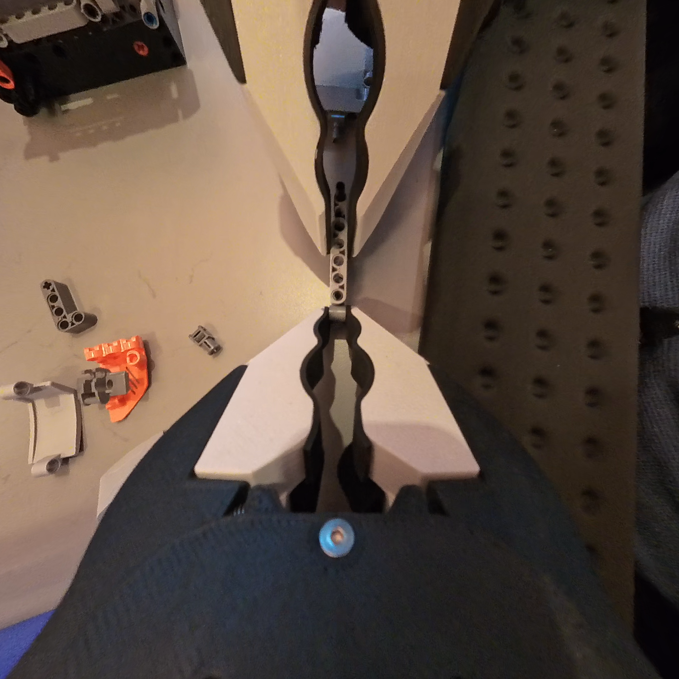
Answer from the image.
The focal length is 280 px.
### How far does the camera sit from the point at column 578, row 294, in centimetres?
13.2cm

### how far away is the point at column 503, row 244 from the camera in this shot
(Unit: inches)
5.4in

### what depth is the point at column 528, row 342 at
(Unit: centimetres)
12.9cm

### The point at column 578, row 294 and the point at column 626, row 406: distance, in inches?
2.1in

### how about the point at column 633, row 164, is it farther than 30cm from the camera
No

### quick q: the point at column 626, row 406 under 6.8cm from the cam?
No

